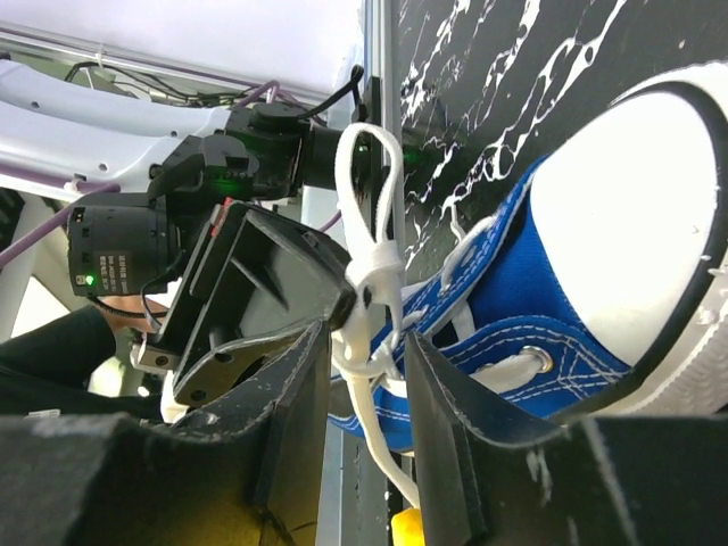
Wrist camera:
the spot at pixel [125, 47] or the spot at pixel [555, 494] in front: The spot at pixel [555, 494].
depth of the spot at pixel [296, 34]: 27.0 inches.
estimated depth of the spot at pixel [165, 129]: 15.2 inches.
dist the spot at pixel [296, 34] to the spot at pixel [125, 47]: 11.1 inches.
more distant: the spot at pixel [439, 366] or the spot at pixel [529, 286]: The spot at pixel [529, 286].
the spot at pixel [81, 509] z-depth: 1.2 inches.
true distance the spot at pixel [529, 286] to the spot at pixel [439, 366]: 1.8 inches.
